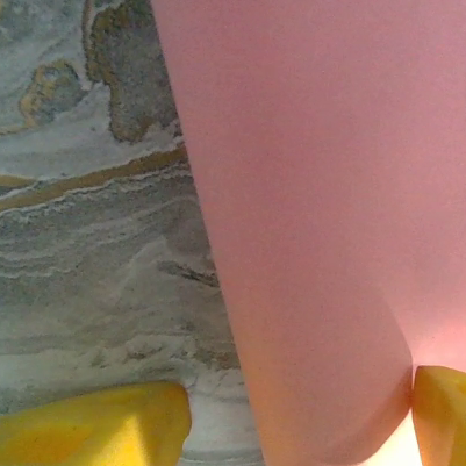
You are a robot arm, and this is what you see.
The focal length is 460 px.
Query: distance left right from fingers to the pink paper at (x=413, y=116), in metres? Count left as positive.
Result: -0.020
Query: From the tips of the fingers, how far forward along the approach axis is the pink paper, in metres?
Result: 0.008
